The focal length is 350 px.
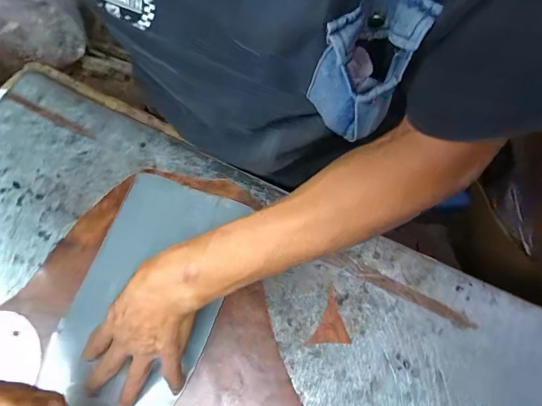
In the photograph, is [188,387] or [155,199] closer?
[188,387]

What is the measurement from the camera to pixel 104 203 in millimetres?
431

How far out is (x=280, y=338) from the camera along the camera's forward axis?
0.384 meters

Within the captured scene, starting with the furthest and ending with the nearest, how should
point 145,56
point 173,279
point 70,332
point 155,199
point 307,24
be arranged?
point 155,199 → point 70,332 → point 145,56 → point 173,279 → point 307,24

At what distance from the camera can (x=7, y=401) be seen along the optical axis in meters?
0.243

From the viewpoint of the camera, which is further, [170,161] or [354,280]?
[170,161]

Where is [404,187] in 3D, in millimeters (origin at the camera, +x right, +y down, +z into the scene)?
(93, -11, 244)

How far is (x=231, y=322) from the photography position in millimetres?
381

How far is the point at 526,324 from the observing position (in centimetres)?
40.0

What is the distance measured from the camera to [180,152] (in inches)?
18.20

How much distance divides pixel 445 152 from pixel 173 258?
21.4 centimetres

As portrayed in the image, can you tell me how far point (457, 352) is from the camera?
1.262ft

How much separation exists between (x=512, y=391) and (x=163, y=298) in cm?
37.2

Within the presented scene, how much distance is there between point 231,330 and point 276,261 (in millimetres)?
147

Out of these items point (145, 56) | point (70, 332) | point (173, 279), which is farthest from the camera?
point (70, 332)

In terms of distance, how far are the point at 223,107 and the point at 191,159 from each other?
0.120m

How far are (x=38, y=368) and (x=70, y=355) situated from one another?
1.18 inches

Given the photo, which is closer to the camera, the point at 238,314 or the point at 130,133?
the point at 238,314

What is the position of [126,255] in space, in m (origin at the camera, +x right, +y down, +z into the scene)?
(-0.170, 0.062, 0.412)

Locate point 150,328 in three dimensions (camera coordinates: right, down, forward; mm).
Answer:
(-102, 106, 296)

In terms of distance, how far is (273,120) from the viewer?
35.4 cm

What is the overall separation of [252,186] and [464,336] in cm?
30.2

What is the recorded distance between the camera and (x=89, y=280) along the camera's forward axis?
39.7cm
